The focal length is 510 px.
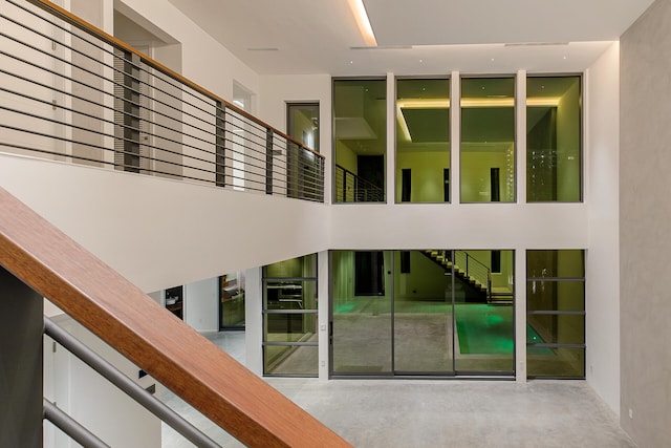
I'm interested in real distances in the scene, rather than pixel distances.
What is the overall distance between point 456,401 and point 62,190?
8132 mm

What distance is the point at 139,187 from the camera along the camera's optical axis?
13.1 ft

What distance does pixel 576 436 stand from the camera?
781 cm

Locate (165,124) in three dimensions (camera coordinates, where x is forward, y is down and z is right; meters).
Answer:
(7.28, -1.41, -2.42)

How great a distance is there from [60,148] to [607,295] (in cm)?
876

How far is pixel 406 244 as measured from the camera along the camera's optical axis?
10.6m

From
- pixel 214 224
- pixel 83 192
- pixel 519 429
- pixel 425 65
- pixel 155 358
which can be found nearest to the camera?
pixel 155 358

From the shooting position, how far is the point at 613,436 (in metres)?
7.79

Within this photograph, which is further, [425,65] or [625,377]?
[425,65]

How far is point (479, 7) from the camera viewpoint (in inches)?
270

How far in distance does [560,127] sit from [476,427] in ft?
20.6

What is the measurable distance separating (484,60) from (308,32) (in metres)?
3.62

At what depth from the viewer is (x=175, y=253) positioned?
4.51 metres

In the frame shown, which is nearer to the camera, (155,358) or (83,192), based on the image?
(155,358)

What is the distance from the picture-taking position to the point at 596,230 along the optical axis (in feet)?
32.2

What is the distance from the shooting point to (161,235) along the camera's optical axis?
4297mm

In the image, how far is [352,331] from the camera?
35.7 feet

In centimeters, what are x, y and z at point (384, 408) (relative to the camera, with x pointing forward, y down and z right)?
(909, 327, 86)

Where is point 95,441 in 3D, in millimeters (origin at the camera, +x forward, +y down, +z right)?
(558, 236, -261)

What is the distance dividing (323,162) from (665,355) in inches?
267

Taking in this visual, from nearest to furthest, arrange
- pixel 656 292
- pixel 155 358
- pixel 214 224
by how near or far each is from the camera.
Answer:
pixel 155 358
pixel 214 224
pixel 656 292

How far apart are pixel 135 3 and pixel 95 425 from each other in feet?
15.9

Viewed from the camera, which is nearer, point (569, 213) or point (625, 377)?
point (625, 377)
